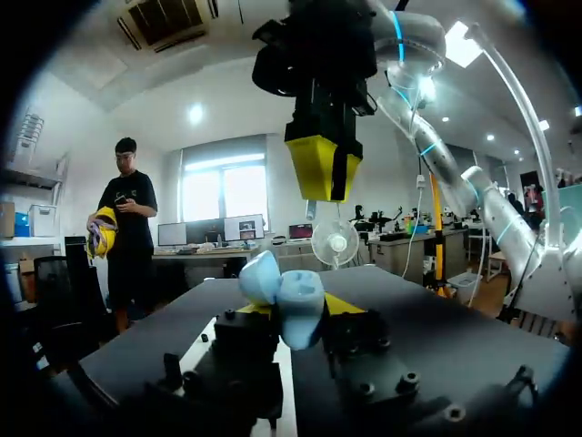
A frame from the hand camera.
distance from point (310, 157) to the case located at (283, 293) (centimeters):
7
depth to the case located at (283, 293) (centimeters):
9
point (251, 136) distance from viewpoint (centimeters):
281
